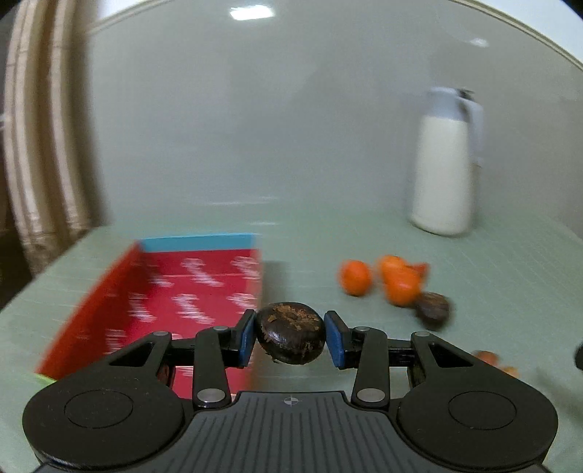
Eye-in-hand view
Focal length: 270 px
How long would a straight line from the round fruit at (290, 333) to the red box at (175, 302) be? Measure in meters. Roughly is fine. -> About 0.23 m
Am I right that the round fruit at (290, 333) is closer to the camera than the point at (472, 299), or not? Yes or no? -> Yes
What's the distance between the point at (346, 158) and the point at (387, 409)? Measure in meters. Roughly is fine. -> About 0.52 m
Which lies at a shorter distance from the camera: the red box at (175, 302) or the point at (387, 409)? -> The point at (387, 409)
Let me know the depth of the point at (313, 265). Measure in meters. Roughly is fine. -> About 0.37 m
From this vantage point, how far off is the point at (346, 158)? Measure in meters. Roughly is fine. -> About 0.52 m
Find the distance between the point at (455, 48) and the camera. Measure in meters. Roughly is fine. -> About 0.38 m
